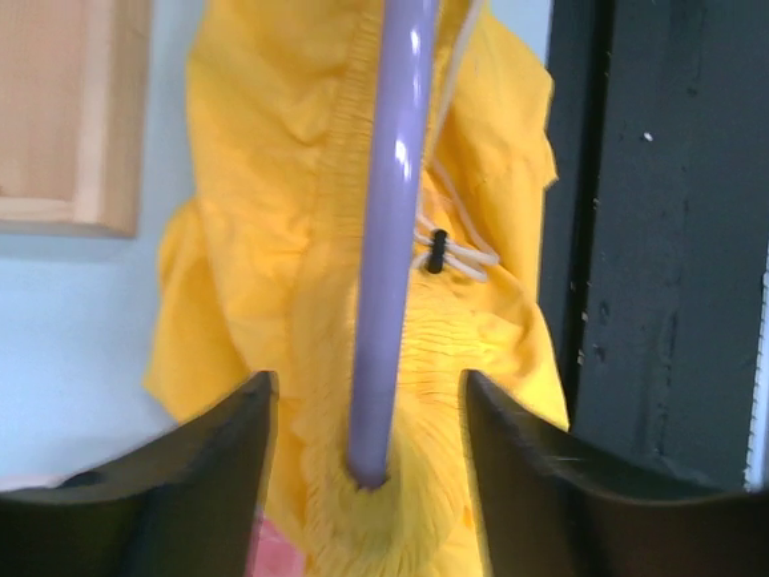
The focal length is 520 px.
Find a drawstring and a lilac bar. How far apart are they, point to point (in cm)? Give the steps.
Drawstring: pixel (468, 259), depth ≈ 27.5 cm
Lilac bar: pixel (403, 93), depth ≈ 11.5 cm
Difference in the image plane ≈ 4.7 cm
Depth difference = 27.5 - 11.5 = 16.0 cm
Total distance = √(difference in the image plane² + depth difference²) = √(4.7² + 16.0²) = 16.7 cm
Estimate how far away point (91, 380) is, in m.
0.352
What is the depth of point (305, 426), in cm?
23.0
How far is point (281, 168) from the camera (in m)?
0.282
